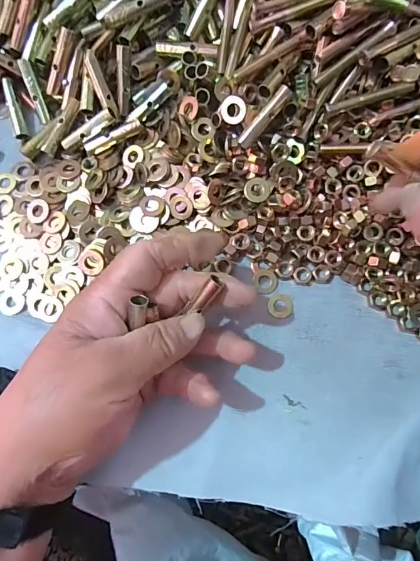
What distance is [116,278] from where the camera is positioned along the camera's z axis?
0.196 m

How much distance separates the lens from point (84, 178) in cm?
27.5

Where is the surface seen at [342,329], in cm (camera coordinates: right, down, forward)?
(8.8, 3.2, 25.7)

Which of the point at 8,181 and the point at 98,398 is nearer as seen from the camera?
the point at 98,398

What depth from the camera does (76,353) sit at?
174 mm

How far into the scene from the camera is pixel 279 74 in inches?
9.68

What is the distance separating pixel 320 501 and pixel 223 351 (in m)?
0.107

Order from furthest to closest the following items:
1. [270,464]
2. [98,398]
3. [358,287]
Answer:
[358,287] → [270,464] → [98,398]

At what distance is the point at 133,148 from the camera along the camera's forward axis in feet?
0.887

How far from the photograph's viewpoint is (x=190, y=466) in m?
0.240

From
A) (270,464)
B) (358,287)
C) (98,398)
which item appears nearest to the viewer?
(98,398)

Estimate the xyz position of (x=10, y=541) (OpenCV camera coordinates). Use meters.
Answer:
(-0.091, 0.119, 0.177)

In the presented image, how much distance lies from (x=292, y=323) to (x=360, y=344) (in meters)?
0.046

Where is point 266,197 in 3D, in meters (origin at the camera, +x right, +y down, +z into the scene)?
(0.038, -0.055, 0.257)

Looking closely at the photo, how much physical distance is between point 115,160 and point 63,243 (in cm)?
6.8

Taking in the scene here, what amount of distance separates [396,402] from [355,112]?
0.622 feet

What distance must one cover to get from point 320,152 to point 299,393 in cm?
15.9

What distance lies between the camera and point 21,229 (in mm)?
267

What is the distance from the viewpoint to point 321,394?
24.5 centimetres

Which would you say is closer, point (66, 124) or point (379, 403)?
point (379, 403)

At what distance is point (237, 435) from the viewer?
0.793 ft

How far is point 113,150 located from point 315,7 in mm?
161

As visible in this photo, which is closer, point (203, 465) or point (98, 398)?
point (98, 398)
